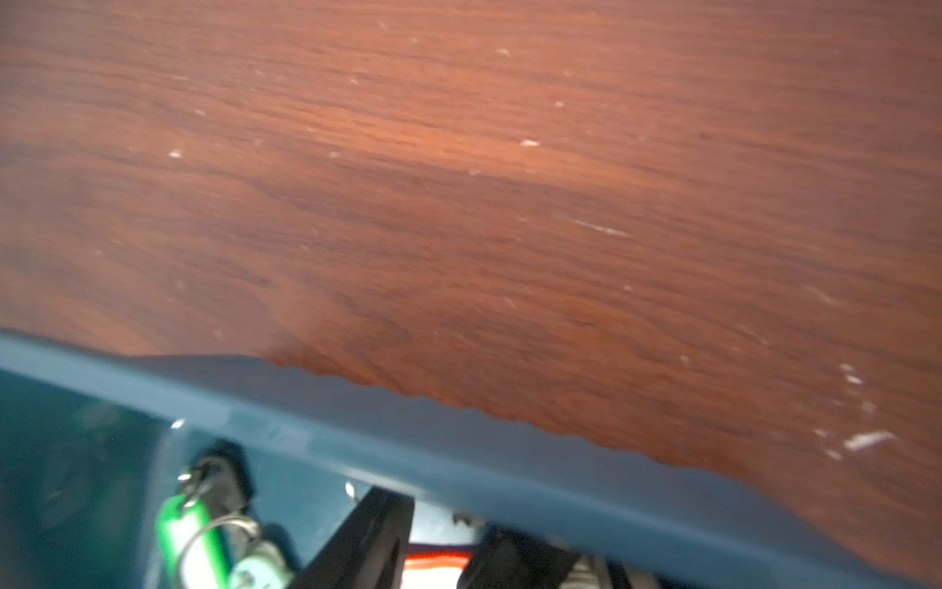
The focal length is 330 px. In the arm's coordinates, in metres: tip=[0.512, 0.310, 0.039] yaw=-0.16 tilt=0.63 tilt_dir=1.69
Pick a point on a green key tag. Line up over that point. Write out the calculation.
Green key tag: pixel (178, 524)
Spot straight below the gripper: (494, 467)
Gap right in the picture ≈ -0.113 m
Gap up in the picture ≈ -0.023 m
Picture right, in the arm's axes = (cos(yaw), sin(yaw)) = (cos(-0.16), sin(-0.16)) = (0.987, -0.159)
Picture up, in the arm's axes = (-sin(yaw), cos(yaw)) = (0.159, 0.987)
Move = gap right × picture right + gap up × picture up = -0.113 × (0.987, -0.159) + (-0.023) × (0.159, 0.987) = (-0.115, -0.005) m
Goal = tip + move = (0.512, 0.310) + (-0.115, -0.005) = (0.397, 0.305) m
Distance to move = √((-0.115)² + (-0.005)²) = 0.115 m
Lined up to begin with (within 0.02 m)? 0.115 ≥ 0.02, so no
